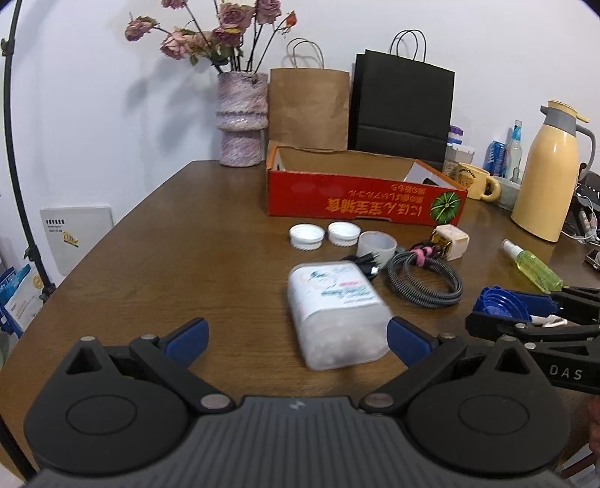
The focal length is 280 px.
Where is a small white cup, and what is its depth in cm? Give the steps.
Pixel: (377, 244)
Opposite edges: (358, 238), (393, 256)
Size in pixels = √((393 − 358)² + (256 − 238)²) = 39 px
Real size ≈ 4.6 cm
Depth = focal length × real size / size in pixels = 280 × 4.6 / 39 = 33.0 cm
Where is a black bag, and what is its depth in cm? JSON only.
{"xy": [401, 109], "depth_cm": 60.3}
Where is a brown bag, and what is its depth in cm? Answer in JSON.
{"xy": [309, 109], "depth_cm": 64.8}
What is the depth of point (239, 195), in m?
0.493
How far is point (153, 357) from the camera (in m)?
0.076
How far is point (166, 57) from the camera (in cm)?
60.0
